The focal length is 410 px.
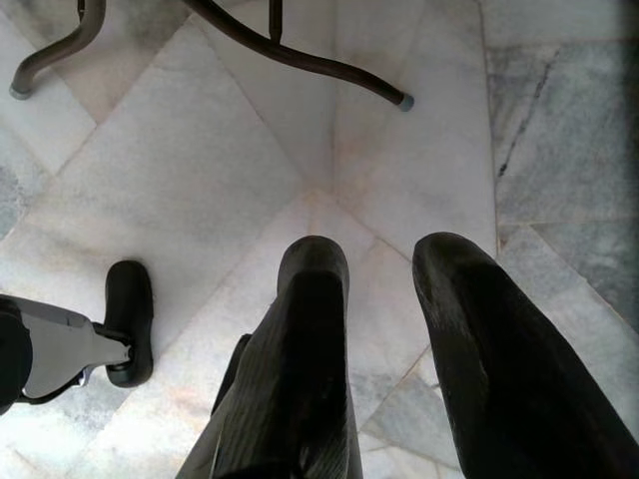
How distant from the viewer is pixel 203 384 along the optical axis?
637 mm

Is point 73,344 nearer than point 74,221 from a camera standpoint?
Yes

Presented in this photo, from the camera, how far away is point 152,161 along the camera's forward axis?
649 mm

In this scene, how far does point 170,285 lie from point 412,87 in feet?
1.670

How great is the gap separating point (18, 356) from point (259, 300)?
0.346 m

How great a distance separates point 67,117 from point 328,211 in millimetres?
452

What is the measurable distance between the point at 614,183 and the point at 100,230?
2.758 feet

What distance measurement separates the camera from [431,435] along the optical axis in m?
0.639

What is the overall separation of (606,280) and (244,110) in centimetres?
65.1

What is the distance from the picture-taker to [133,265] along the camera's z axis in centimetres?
63.0

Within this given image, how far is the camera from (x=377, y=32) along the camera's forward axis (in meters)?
0.659

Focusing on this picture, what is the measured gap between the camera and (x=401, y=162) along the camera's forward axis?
2.145ft

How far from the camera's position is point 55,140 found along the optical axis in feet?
2.128

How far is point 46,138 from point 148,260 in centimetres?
26.1

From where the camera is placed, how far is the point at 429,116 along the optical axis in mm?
656

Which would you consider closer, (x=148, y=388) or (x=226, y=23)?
(x=226, y=23)

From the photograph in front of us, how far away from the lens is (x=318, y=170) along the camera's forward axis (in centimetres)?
65.2

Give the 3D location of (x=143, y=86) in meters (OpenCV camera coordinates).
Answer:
(-0.287, -0.244, 0.651)

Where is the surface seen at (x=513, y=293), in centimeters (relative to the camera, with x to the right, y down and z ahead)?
(3.5, 1.0, 7.1)

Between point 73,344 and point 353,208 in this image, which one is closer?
point 73,344

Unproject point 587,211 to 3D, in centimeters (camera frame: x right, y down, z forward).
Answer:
(43.8, -4.1, 65.3)
